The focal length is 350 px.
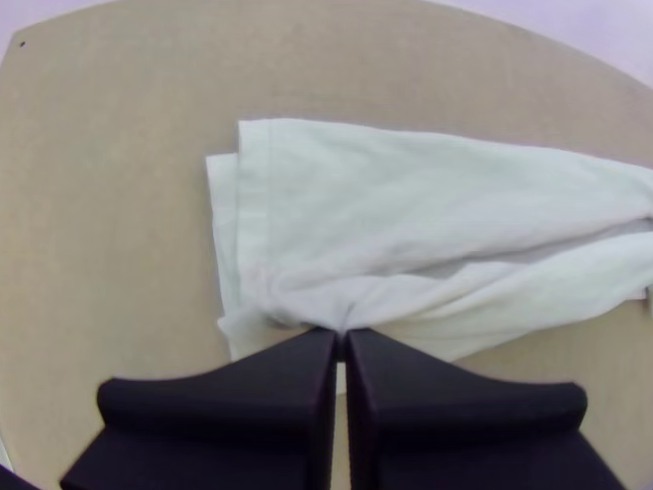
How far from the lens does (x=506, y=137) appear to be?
0.29 m

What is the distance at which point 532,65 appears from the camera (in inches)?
13.00

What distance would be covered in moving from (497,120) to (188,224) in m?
0.28

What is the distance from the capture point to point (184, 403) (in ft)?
0.14

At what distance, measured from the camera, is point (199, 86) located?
0.24 metres

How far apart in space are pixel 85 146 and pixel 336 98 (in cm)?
19.8

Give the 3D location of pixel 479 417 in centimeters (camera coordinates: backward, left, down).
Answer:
(-4.0, -2.0, 2.3)

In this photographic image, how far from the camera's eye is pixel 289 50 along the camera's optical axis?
258 mm

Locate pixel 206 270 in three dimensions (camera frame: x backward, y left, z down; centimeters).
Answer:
(-21.6, 7.6, 1.6)

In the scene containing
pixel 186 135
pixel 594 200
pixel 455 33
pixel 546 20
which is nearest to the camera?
pixel 186 135

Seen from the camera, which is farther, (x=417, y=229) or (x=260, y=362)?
(x=417, y=229)

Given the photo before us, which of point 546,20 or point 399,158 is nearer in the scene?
point 399,158

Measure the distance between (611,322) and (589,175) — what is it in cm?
16.6

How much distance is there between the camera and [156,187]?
8.55 inches

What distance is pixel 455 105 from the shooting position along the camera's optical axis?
0.935 ft

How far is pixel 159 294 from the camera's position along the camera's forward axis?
0.21 m

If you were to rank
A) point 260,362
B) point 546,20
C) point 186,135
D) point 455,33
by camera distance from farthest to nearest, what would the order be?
point 546,20
point 455,33
point 186,135
point 260,362

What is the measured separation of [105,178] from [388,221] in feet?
0.65

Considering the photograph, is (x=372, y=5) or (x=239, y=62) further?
(x=372, y=5)

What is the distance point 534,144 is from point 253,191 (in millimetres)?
277

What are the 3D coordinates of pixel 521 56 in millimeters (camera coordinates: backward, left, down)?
(-329, -231, -225)

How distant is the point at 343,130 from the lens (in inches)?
8.76

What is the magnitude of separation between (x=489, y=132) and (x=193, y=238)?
0.873 ft
